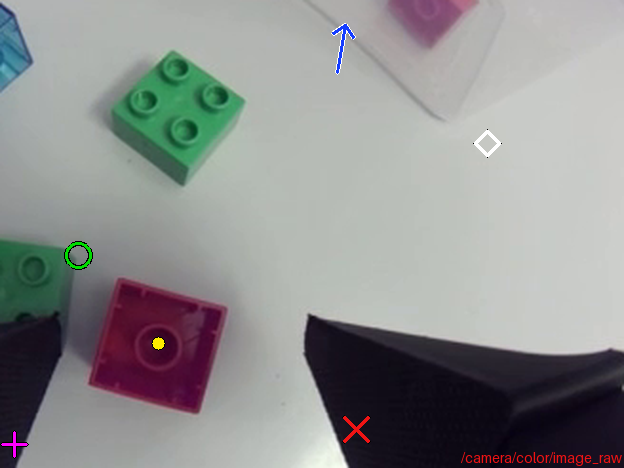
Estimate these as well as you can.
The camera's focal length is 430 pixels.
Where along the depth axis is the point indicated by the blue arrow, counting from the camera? 18.3 centimeters
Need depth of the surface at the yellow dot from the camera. 11.2 centimeters
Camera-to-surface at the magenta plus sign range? 6.3 centimeters
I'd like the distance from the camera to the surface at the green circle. 12.5 centimeters
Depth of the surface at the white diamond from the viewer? 20.0 centimeters
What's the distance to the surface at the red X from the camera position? 8.6 centimeters
